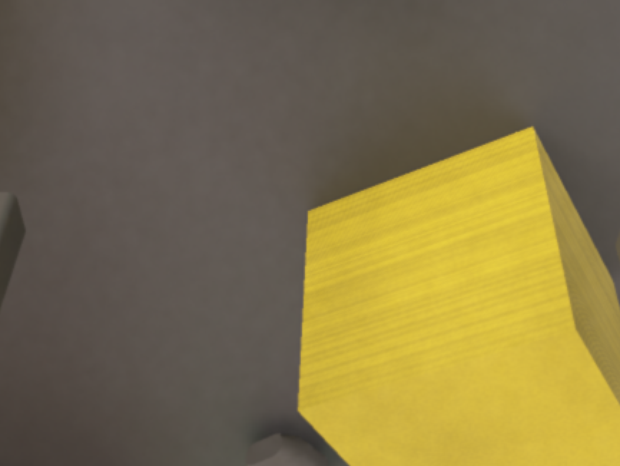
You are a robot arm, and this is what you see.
Operator: does point (103, 465) sit closer to the lens than the block at (471, 344) does
(yes/no)
Robot: No.
Operator: Figure out whether point (513, 310) or point (563, 181) is nearer the camera. Answer in a sentence.
Robot: Comparing point (563, 181) with point (513, 310), the nearer to the camera is point (513, 310).
Operator: Tell me the distance from the camera to point (234, 255). Answer in a sentence.
Robot: Seen from the camera, point (234, 255) lies at a depth of 233 mm.
Operator: what depth is point (405, 300) at
Answer in a sentence.
Robot: In this image, the depth of point (405, 300) is roughly 189 mm.
Operator: From this vantage point, how far off is point (109, 227)? Answer in a sentence.
Robot: Point (109, 227) appears at a camera distance of 228 mm.
Operator: Please compute the straight-line distance between the block at (471, 344) and point (103, 465). Answer in a sentence.
Robot: The Euclidean distance from the block at (471, 344) to point (103, 465) measures 165 mm.
